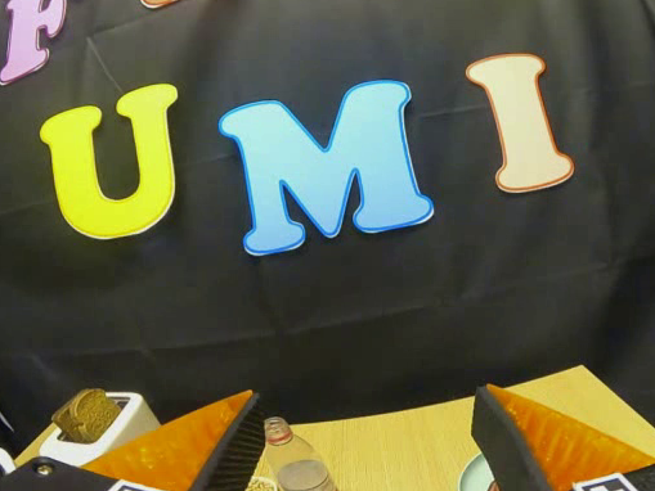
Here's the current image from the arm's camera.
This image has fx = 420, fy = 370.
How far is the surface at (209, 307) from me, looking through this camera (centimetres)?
74.4
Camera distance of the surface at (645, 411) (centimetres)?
65.3
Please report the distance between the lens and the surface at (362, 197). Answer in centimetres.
71.4
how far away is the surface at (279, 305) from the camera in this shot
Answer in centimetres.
74.0
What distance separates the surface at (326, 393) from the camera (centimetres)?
76.1
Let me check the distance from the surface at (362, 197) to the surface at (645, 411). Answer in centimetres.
83.9
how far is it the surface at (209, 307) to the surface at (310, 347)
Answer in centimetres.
20.6
